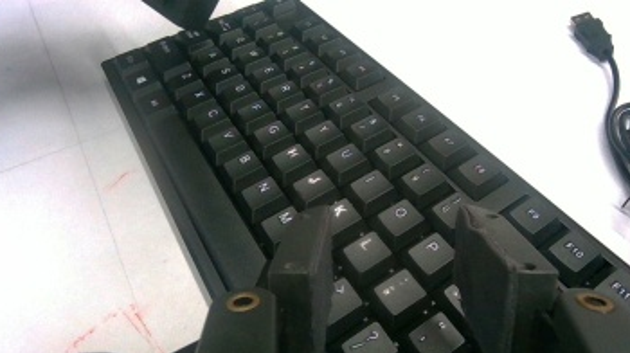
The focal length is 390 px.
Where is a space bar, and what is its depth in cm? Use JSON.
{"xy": [234, 251], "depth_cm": 14.6}
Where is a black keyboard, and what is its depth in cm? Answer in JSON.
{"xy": [281, 128], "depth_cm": 18.0}
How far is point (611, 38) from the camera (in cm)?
23.8
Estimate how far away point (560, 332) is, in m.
0.064
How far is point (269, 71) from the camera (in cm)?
20.6
